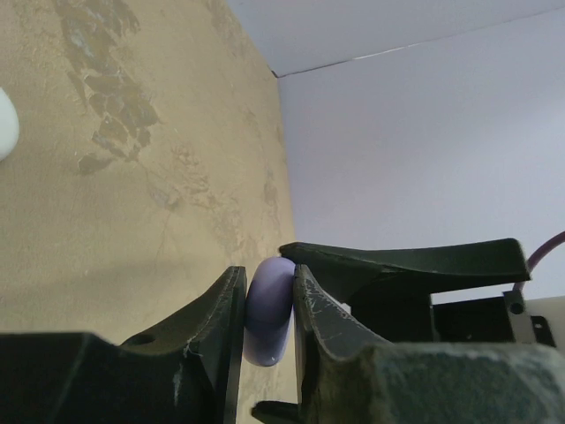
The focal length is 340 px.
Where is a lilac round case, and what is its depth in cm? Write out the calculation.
Pixel: (269, 295)
Edges: (265, 366), (271, 257)
Apparent size = √((271 − 265)² + (366 − 257)²) = 109 px
Actual size ≈ 4.5 cm
Distance = focal length × actual size ÷ apparent size = 340 × 4.5 ÷ 109 = 14.0 cm
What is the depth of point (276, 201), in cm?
68.4
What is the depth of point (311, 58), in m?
0.79
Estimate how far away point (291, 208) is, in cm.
79.4
